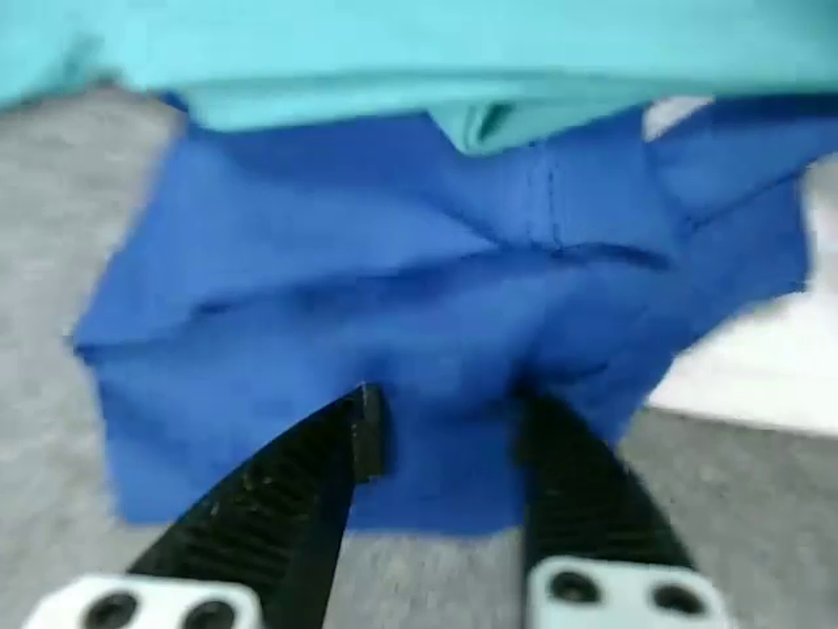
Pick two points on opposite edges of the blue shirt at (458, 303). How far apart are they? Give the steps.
Physical size ≈ 8.5 cm
Edges: (452, 145), (469, 534)
Apparent size = √((469 - 452)² + (534 - 145)²) = 389 px
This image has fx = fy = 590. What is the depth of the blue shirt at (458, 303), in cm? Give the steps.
Depth = focal length × physical size / apparent size = 590 × 8.5 / 389 = 12.9 cm
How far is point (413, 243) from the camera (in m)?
0.122
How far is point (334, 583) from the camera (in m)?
0.144
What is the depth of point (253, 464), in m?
0.103
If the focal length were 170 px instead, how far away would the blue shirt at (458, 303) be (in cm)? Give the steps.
Depth = focal length × physical size / apparent size = 170 × 8.5 / 389 = 3.7 cm
